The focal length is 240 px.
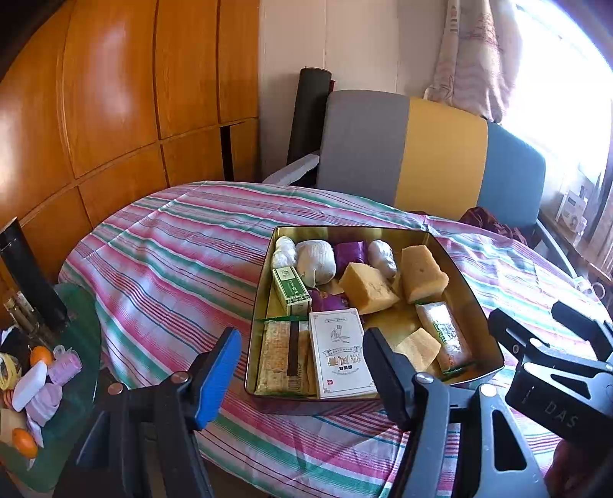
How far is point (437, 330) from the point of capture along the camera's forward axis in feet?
0.79

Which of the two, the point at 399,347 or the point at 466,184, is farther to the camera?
the point at 466,184

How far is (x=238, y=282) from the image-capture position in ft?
1.16

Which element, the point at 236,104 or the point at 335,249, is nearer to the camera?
the point at 335,249

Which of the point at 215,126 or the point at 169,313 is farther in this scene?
the point at 215,126

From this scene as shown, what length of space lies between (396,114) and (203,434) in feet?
3.78

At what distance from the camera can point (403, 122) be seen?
79.9 centimetres

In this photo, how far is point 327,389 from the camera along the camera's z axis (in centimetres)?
17.6

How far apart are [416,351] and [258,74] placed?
1.58 metres

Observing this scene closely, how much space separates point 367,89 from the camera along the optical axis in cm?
94.6

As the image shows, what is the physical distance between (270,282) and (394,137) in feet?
2.92

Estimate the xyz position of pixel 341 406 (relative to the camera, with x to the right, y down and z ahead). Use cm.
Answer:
(3.4, 11.8, 17.4)

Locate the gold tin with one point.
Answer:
(494,345)

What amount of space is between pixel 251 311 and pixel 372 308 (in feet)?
0.51

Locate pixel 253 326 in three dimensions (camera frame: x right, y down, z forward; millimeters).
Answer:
(-48, 59, 229)

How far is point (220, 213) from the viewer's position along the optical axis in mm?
531

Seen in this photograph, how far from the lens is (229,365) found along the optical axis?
9.5cm

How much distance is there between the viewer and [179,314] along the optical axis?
297 millimetres
